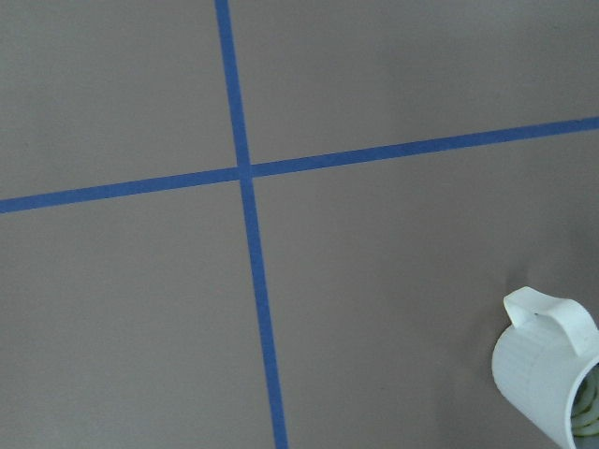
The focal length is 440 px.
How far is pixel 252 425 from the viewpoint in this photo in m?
0.336

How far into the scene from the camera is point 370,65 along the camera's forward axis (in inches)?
13.25

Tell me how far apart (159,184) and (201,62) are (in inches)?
3.86

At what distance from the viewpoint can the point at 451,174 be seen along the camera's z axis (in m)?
0.341

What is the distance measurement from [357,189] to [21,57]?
0.886ft

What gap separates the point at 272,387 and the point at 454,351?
0.477 ft

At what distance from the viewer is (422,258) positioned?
0.341 meters

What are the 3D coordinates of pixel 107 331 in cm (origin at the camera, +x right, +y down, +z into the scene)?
(-14.6, 7.9, 32.9)

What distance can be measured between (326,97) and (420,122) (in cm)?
7.6

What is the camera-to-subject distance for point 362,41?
1.102 ft

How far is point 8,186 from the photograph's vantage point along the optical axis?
324mm

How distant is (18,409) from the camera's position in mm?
327

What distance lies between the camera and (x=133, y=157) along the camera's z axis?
328mm

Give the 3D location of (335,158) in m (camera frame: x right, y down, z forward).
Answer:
(0.027, -0.053, 0.336)

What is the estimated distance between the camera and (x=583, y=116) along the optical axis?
346 mm

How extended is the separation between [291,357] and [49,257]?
0.198 m

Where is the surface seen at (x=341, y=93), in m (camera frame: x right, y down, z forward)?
(0.032, -0.103, 0.336)

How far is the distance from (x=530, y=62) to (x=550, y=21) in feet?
0.120
